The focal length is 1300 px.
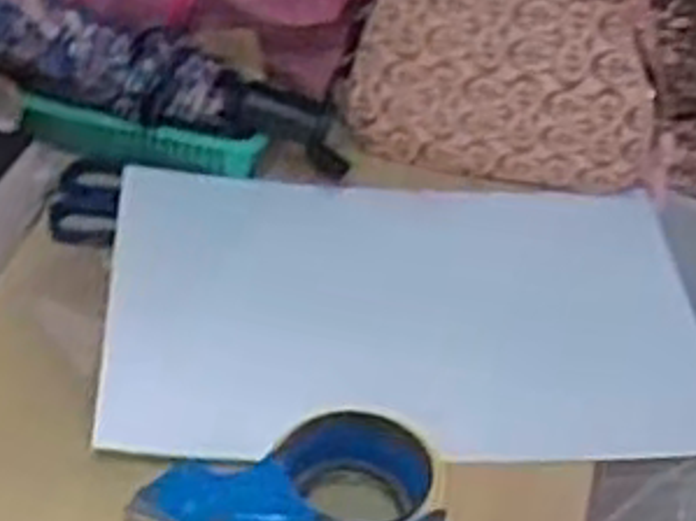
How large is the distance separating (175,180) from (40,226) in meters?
0.10

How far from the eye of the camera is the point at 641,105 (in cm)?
94.0

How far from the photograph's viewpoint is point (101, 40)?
2.987 ft

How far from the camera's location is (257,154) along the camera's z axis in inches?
37.39

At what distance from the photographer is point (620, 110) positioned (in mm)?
940

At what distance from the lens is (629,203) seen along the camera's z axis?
1003 mm

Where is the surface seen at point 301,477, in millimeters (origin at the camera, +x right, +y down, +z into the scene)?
(-26, 123, 747)

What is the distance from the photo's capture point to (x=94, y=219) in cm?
93.9

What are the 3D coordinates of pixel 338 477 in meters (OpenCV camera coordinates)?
(-0.005, 0.123, 0.747)

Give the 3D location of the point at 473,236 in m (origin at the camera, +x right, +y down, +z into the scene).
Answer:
(0.099, -0.019, 1.015)

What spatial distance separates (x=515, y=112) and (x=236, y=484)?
1.325 ft

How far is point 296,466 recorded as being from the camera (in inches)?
29.42

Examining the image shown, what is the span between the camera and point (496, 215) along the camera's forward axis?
1008mm

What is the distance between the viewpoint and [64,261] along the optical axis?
0.90 m
